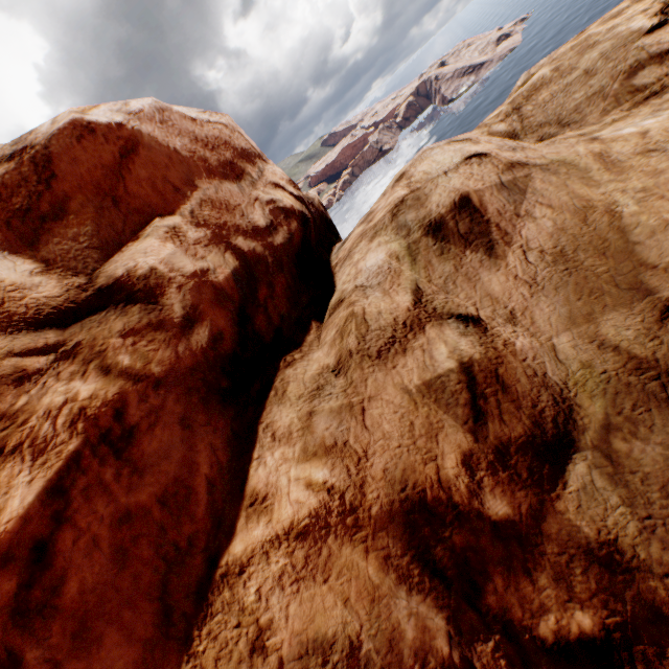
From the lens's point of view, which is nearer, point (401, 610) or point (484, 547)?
point (401, 610)

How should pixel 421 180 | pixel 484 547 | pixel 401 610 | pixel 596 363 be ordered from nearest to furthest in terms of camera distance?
1. pixel 401 610
2. pixel 484 547
3. pixel 596 363
4. pixel 421 180

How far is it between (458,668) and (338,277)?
413 centimetres

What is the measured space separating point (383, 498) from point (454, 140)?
547 cm

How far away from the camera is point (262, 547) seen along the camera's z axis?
2.52 m

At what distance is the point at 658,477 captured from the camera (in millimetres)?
2422

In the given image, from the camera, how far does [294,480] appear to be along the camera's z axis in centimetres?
277

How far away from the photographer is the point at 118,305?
2912mm

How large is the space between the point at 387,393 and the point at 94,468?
2.35 metres

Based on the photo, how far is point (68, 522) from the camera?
7.19ft

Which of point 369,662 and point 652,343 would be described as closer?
point 369,662

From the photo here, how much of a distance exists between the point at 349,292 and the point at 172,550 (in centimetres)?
306

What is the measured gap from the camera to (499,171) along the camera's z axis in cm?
418

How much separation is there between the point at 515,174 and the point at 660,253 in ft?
6.03

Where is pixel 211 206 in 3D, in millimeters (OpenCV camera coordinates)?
(-1470, -1533, 4004)

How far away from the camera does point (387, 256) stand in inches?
171

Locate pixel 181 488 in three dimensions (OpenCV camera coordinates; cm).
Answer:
(-119, 120, 260)

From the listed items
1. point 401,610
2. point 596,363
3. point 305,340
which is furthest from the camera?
point 305,340

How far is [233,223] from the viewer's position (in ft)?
13.3

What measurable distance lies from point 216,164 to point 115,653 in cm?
488

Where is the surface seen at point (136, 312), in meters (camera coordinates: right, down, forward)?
(-1.70, -0.19, 2.88)

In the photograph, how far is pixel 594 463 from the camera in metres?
2.71
